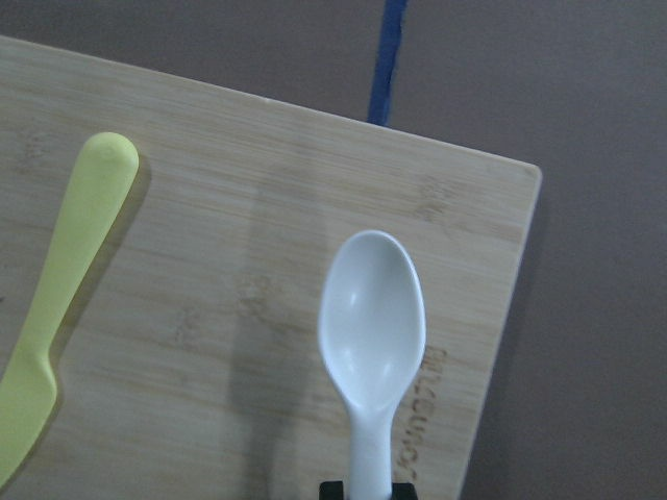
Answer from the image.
Relative to the camera, the spot at pixel [25, 256] sits at a depth of 19.8 cm.
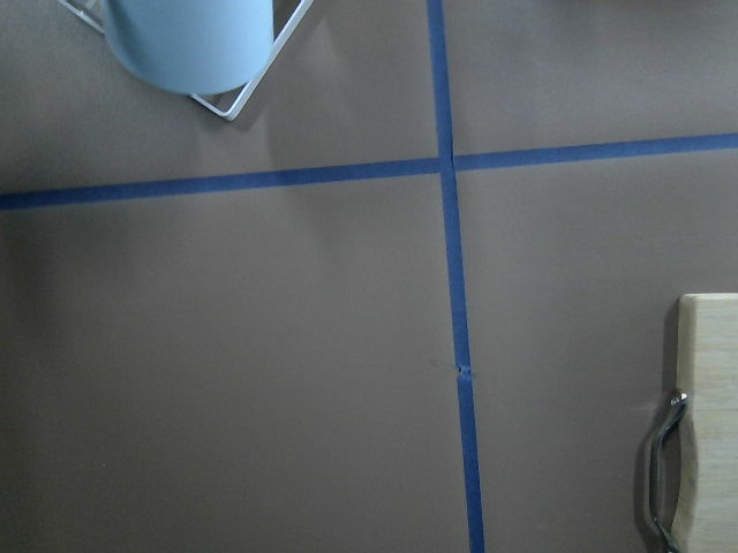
Relative to the camera, the spot at pixel [265, 207] sits at a depth of 34.0 cm.
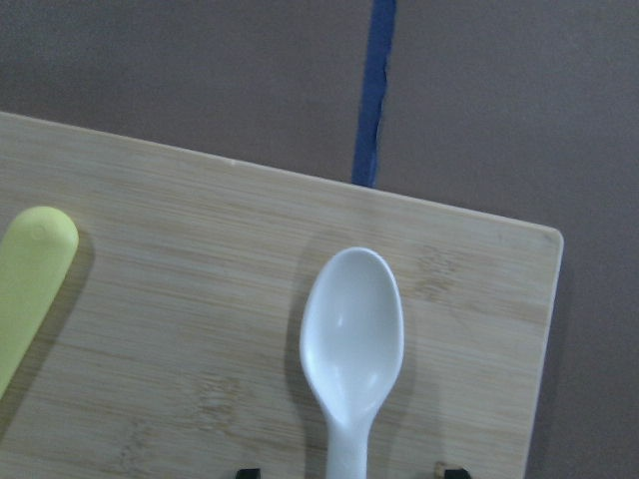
Relative to the camera, the spot at pixel [502, 373] sits at a depth of 15.9 cm.
